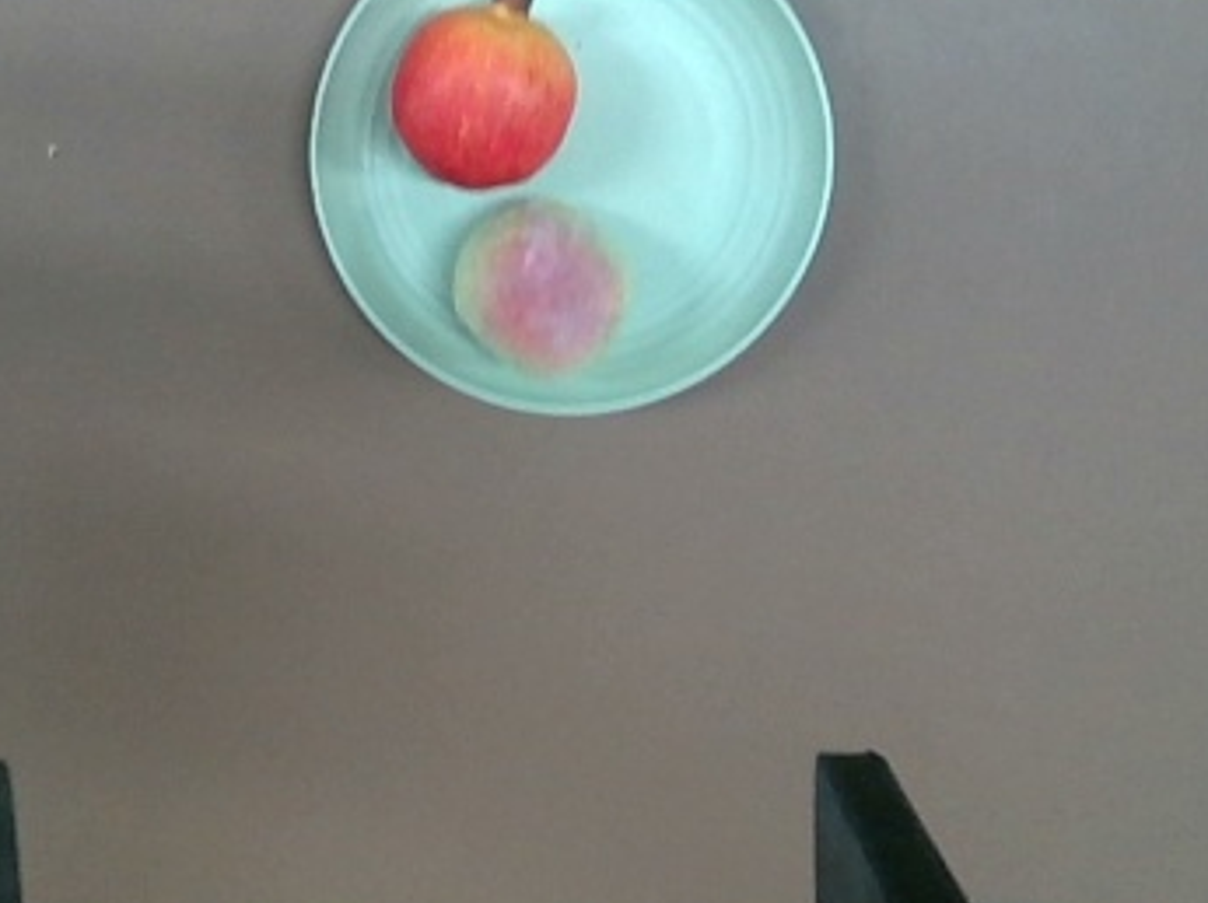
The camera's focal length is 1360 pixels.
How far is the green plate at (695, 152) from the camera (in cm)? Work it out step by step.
True size ≈ 22.7 cm
Edges: (313, 154), (831, 154)
Size in pixels = 831 - 313 = 518 px
Distance = focal length · true size / size in pixels = 1360 · 22.7 / 518 = 59.6 cm
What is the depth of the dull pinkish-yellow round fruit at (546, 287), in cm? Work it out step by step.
True size ≈ 7.4 cm
Edges: (463, 246), (617, 323)
Size in pixels = √((617 - 463)² + (323 - 246)²) = 172 px
Distance = focal length · true size / size in pixels = 1360 · 7.4 / 172 = 58.5 cm
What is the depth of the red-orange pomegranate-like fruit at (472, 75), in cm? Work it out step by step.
True size ≈ 7.5 cm
Edges: (435, 15), (532, 173)
Size in pixels = √((532 - 435)² + (173 - 15)²) = 185 px
Distance = focal length · true size / size in pixels = 1360 · 7.5 / 185 = 55.1 cm
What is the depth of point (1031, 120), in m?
0.591
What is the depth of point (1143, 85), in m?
0.584
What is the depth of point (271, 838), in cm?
69.3
